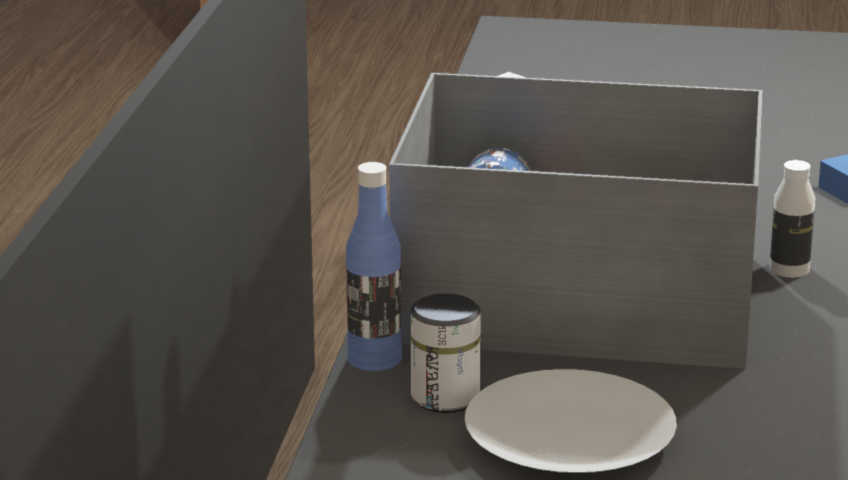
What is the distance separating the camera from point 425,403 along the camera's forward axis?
7.443 ft

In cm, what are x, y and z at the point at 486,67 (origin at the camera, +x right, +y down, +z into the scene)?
(9.6, -26.5, 327.2)

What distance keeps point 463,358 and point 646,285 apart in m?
0.236

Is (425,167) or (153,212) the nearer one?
(425,167)

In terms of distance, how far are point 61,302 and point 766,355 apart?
0.789m

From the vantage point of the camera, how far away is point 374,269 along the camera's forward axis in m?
2.308

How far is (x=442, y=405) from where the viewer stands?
226.2 cm

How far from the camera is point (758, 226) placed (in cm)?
271.8

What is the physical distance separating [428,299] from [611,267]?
0.214m

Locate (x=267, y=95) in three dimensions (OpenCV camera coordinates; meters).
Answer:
(-0.244, -0.225, 3.311)

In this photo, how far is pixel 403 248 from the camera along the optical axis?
93.22 inches

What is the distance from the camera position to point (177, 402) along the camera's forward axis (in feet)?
9.448

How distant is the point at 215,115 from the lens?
117.72 inches

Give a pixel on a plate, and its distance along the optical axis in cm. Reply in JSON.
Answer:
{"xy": [570, 420], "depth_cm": 224.6}

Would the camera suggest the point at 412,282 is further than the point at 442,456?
Yes

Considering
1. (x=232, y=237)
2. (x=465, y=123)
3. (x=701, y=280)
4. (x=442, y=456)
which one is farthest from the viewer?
(x=232, y=237)

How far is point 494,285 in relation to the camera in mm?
2369

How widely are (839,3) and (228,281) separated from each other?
10.107 feet
